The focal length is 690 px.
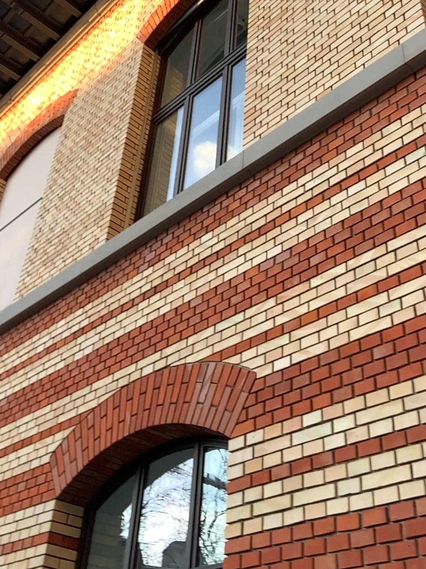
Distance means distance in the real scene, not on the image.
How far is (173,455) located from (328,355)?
4.85 ft

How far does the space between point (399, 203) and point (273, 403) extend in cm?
123

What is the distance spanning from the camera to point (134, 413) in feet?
14.9

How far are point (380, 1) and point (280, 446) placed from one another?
296cm

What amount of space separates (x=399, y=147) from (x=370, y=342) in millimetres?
1129

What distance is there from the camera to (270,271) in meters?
4.06

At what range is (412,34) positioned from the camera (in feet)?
12.7

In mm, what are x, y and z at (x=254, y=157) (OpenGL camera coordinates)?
(278, 860, -4614)

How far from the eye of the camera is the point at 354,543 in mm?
2883

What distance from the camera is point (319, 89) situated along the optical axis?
14.7ft

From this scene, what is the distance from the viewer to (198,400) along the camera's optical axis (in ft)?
13.4

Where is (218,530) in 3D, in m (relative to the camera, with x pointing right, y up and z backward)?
(0.03, -1.21, -3.50)

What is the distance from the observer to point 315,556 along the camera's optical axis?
300 cm

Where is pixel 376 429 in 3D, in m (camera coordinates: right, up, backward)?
(0.72, -0.64, -3.04)

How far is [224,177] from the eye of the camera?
4813 mm

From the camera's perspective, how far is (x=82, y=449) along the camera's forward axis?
4.79 metres

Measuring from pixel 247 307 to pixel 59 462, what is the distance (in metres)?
1.89
